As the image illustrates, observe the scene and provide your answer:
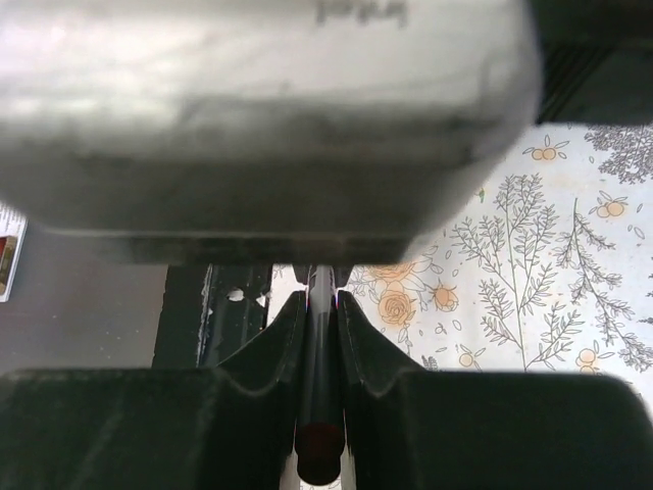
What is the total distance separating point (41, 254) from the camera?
498 mm

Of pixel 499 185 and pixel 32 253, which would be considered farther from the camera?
pixel 32 253

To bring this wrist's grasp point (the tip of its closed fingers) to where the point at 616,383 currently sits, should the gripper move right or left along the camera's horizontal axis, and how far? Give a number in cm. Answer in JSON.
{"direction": "right", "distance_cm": 2.6}

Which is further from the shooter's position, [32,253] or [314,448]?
[32,253]

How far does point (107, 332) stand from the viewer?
42.4cm

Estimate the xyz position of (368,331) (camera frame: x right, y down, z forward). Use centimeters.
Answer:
(1.1, 2.1, 10.3)

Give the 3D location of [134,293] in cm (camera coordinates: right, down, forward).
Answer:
(-20.5, 4.7, 42.4)

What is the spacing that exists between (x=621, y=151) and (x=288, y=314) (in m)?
0.296

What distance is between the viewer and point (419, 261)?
32.0 cm

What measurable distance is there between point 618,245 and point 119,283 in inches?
18.05

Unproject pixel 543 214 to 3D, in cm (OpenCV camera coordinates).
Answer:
(16.1, -2.6, 29.5)

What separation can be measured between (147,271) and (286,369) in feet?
1.281

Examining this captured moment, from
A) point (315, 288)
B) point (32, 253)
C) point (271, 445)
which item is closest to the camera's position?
point (271, 445)

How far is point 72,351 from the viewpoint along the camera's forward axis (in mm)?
435

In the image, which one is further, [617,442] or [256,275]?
[256,275]

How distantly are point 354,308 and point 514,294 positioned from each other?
210 mm

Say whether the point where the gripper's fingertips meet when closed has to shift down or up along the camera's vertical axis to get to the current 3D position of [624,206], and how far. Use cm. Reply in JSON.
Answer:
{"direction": "up", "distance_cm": 4.9}

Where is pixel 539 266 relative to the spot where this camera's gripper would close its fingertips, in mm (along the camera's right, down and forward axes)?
(155, -7, 138)

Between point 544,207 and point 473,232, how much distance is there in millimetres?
53

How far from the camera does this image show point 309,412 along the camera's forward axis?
88 mm

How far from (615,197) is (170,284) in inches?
15.40

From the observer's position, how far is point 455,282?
306 mm

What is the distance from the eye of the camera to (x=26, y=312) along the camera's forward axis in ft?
1.579

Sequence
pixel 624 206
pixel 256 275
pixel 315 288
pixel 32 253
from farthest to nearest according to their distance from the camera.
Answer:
pixel 32 253 → pixel 256 275 → pixel 624 206 → pixel 315 288

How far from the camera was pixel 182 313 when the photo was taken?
1.286 feet

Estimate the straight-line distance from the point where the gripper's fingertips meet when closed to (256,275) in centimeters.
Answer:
23.3

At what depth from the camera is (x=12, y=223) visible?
1.746 feet
